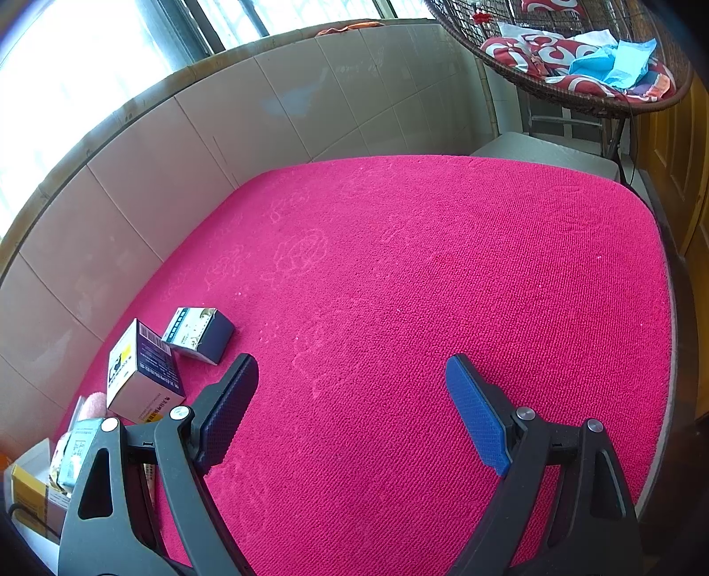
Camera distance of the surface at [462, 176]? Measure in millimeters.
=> 226 mm
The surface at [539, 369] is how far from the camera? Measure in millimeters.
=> 105 mm
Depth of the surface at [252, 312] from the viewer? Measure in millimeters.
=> 219 mm
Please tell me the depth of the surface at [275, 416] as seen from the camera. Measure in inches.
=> 5.8 in
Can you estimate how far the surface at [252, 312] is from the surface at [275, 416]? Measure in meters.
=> 0.098 m
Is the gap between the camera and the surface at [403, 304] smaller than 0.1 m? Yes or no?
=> no
